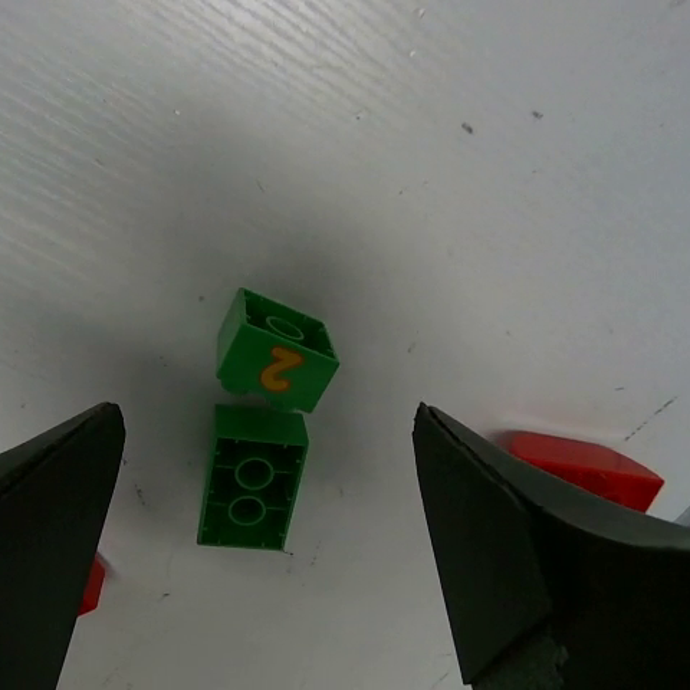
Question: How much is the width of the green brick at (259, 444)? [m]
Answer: about 0.031 m

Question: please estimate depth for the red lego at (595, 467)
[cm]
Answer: about 20.6 cm

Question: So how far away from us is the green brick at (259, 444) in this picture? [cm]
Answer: about 19.3 cm

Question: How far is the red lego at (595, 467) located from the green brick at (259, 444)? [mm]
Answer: about 125 mm

